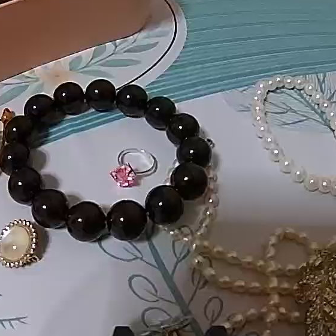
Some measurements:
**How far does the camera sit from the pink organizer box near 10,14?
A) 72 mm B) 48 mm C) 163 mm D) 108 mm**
C)

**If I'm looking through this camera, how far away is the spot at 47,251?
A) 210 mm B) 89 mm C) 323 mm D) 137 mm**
D)

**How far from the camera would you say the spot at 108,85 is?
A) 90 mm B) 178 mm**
B)

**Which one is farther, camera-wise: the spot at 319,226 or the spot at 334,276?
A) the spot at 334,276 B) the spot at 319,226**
B)

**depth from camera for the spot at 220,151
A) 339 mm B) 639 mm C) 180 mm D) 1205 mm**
C)

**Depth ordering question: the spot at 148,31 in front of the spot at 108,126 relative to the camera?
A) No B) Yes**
A)

